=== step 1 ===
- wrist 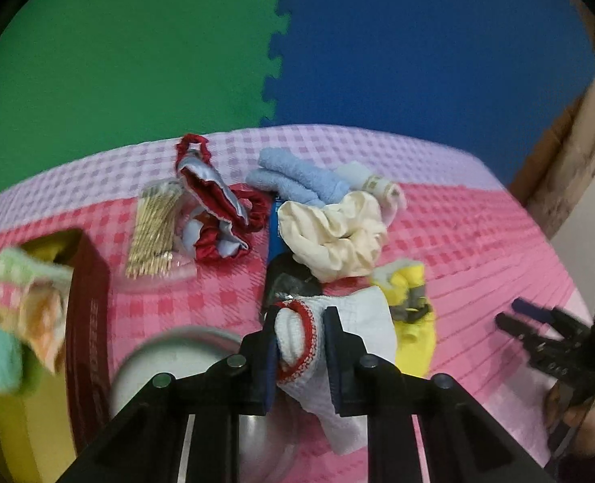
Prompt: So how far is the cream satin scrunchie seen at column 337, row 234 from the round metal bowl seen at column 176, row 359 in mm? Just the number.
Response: 131

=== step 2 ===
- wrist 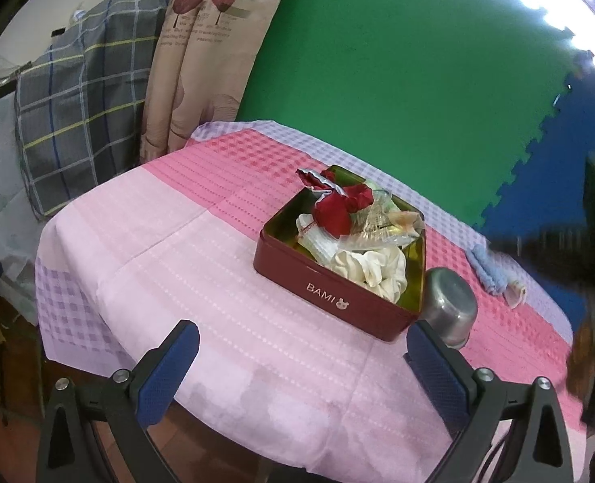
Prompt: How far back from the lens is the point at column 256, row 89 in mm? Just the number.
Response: 622

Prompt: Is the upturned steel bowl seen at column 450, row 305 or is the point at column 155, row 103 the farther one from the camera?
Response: point at column 155, row 103

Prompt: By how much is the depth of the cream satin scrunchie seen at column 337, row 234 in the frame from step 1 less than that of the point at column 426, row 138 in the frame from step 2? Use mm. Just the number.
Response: 324

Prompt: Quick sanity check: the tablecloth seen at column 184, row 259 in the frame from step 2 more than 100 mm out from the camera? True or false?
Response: True

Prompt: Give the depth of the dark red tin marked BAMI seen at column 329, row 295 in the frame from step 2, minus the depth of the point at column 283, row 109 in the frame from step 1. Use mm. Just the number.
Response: -133

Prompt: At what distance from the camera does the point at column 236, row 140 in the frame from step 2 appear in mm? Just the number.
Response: 470

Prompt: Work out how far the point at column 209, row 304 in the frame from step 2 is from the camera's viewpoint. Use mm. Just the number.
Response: 207

